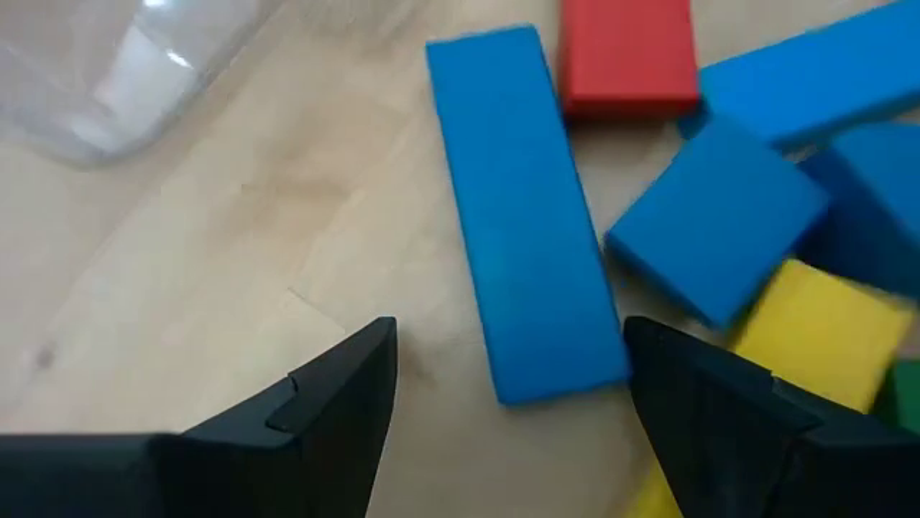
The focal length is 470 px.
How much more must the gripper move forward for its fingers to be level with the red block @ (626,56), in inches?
0.9 inches
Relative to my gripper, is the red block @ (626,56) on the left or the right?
Right
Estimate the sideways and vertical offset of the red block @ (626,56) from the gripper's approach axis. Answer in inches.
1.1 inches right and 2.5 inches up
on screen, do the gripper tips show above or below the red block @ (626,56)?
Below
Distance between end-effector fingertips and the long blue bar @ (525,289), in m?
0.017 metres
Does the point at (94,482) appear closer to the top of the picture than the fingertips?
No
